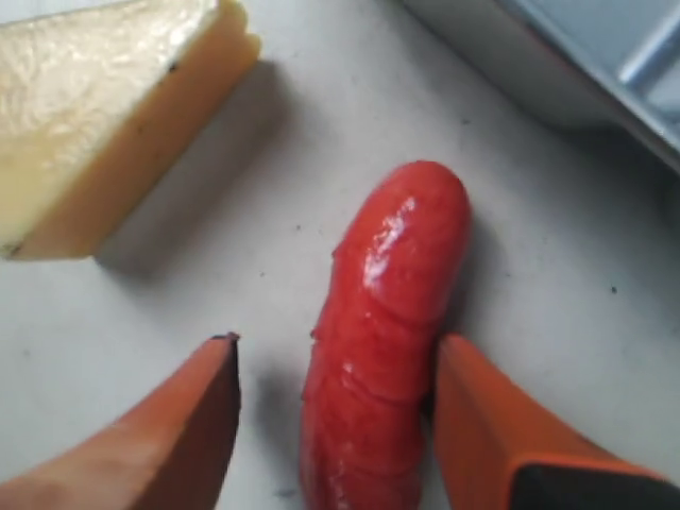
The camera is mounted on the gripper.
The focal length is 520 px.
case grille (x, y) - No case grille in this image.
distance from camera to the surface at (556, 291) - 13.1 cm.
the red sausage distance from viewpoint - 10.5 cm.
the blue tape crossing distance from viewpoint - No blue tape crossing in view.
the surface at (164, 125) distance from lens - 11.7 cm.
